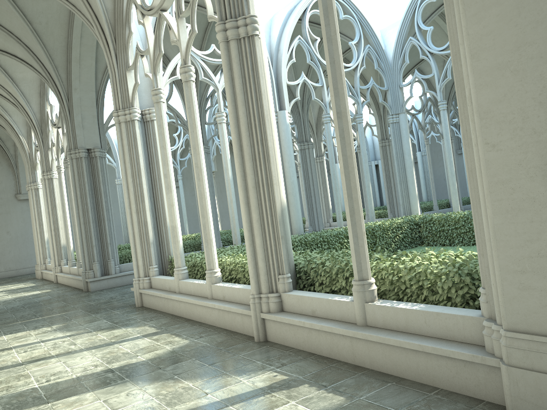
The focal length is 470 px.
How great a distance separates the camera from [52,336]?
7890 mm

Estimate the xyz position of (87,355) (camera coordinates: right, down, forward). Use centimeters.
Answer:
(-250, 202, 637)

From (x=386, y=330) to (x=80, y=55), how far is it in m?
12.1

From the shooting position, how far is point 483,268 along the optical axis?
11.9ft

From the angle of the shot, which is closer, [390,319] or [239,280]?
[390,319]

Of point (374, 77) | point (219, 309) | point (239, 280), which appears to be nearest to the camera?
point (219, 309)

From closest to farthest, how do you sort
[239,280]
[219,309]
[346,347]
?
[346,347]
[219,309]
[239,280]

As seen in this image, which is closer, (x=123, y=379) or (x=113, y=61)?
(x=123, y=379)

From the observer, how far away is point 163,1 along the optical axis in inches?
311

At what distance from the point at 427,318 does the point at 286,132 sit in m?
8.35

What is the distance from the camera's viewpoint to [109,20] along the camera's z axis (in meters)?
9.58

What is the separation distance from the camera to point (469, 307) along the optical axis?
4241 millimetres

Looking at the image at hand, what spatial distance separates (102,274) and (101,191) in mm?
2395

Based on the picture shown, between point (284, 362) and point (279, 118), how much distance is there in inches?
310

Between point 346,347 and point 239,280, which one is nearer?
point 346,347

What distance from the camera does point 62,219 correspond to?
17539mm

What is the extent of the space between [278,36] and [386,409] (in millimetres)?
10695

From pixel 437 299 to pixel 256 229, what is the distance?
2.32 m

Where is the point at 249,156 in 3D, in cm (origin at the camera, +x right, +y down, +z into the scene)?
(-31, -62, 596)

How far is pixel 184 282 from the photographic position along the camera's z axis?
27.2 feet

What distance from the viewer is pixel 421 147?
29636mm

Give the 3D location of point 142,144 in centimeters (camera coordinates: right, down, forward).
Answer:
(-272, -125, 988)

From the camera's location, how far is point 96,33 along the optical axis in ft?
32.0
